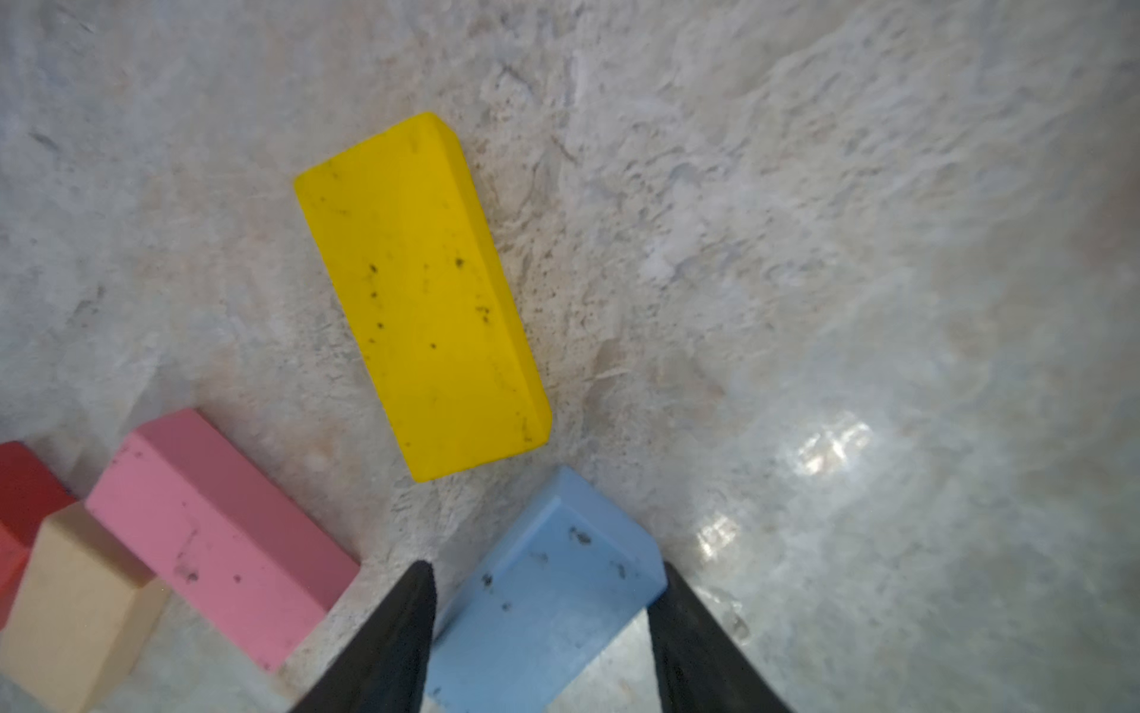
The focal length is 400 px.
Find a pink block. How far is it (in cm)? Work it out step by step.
Location: (215, 536)
Opposite edges: (123, 444), (319, 622)
Size in the image = √((319 - 123)² + (622 - 444)²) = 265 px
Actual size ≈ 6.0 cm
Distance = focal length × actual size / size in the image = 400 × 6.0 / 265 = 9.1 cm
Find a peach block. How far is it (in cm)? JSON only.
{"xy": [75, 604], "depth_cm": 10.6}
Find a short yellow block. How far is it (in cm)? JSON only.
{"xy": [420, 295], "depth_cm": 7.5}
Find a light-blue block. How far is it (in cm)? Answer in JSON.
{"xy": [556, 592], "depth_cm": 8.2}
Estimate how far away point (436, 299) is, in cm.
7.5
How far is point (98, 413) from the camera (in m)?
0.11
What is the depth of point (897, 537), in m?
0.09
